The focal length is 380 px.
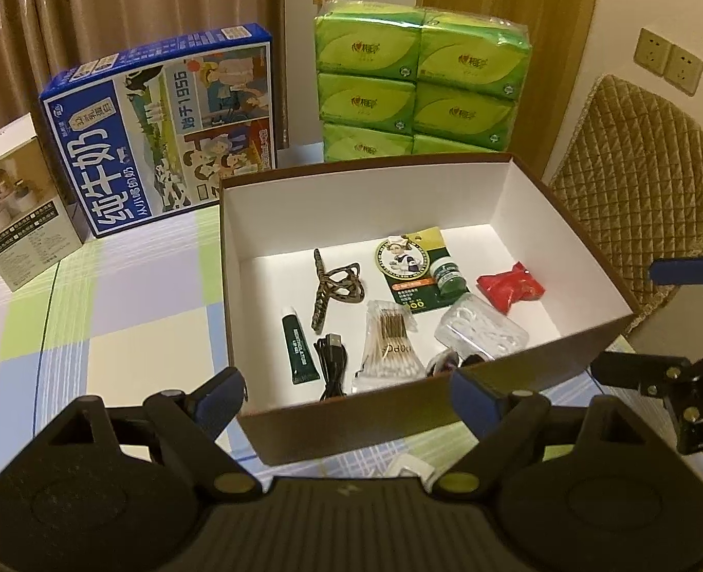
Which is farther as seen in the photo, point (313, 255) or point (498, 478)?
point (313, 255)

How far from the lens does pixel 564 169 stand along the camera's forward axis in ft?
2.598

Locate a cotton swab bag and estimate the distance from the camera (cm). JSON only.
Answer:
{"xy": [389, 336], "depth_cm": 35.0}

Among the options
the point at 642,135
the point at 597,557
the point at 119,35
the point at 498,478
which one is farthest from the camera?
the point at 119,35

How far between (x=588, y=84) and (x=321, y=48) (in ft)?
2.307

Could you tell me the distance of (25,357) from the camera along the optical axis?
32.1cm

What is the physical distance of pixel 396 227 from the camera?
460 mm

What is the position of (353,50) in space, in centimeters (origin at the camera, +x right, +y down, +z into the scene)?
(0.3, -29.0, 40.8)

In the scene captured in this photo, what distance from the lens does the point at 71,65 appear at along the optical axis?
0.828 meters

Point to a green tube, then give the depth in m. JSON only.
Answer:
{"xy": [300, 349], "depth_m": 0.359}

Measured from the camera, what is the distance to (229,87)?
385 millimetres

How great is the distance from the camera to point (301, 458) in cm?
28.9

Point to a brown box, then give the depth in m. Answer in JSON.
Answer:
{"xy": [355, 418], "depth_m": 0.241}

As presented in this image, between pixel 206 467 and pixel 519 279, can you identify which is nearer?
pixel 206 467

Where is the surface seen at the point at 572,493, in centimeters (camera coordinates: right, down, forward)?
(3.8, 3.6, 5.1)

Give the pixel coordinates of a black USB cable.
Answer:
(331,364)

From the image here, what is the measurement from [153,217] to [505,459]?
0.520m

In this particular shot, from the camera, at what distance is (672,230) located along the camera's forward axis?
574 millimetres

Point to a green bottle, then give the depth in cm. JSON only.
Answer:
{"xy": [448, 278], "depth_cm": 39.9}

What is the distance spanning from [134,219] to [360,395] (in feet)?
1.362

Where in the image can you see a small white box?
[16, 210]

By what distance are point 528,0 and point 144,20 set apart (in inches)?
44.48

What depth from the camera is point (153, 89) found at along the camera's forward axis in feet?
1.124
